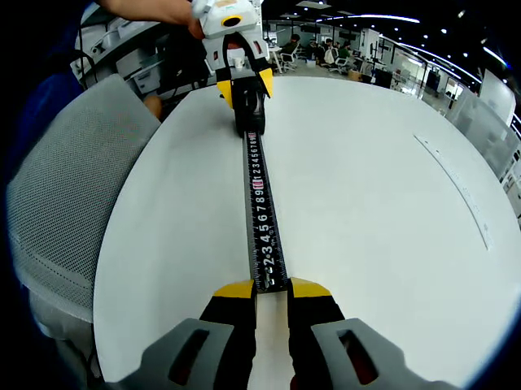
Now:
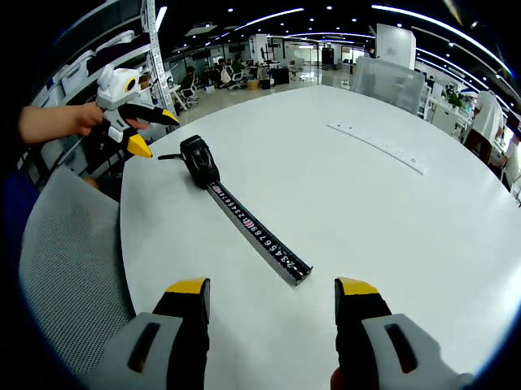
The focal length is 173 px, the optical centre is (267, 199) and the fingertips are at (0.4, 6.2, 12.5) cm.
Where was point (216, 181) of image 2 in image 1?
[257, 132]
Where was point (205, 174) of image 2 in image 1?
[247, 118]
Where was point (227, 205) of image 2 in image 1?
[250, 154]
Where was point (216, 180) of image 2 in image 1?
[258, 131]
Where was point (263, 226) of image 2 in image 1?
[271, 195]
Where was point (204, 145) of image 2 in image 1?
[259, 89]
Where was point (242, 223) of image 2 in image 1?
[251, 180]
